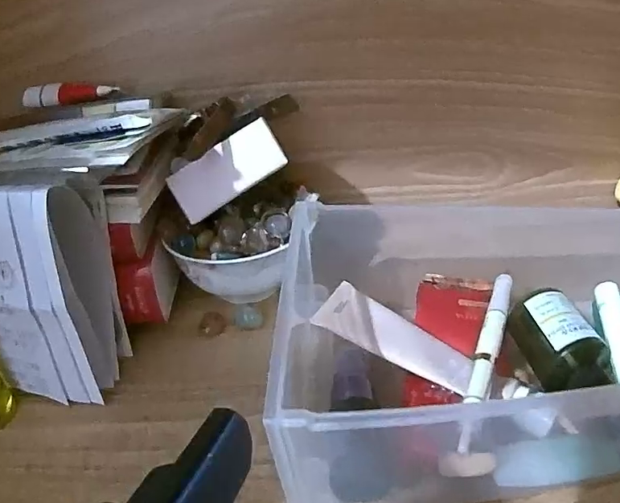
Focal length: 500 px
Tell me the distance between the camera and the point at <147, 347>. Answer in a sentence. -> In camera coordinates, the point at <147, 347> has a depth of 30.8 cm.
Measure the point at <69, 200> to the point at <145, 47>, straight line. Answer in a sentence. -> A straight line from the point at <69, 200> to the point at <145, 47> would be 15.3 cm long.
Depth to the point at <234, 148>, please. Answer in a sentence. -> In camera coordinates, the point at <234, 148> has a depth of 29.5 cm.
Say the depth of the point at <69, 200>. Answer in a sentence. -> Seen from the camera, the point at <69, 200> lies at a depth of 22.9 cm.
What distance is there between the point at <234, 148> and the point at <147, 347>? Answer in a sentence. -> distance from the point at <234, 148> to the point at <147, 347> is roughly 13.7 cm
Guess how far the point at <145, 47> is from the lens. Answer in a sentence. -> In camera coordinates, the point at <145, 47> has a depth of 32.5 cm.
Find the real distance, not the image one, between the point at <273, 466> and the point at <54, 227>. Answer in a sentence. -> The real-world distance between the point at <273, 466> and the point at <54, 227> is approximately 15.5 cm.
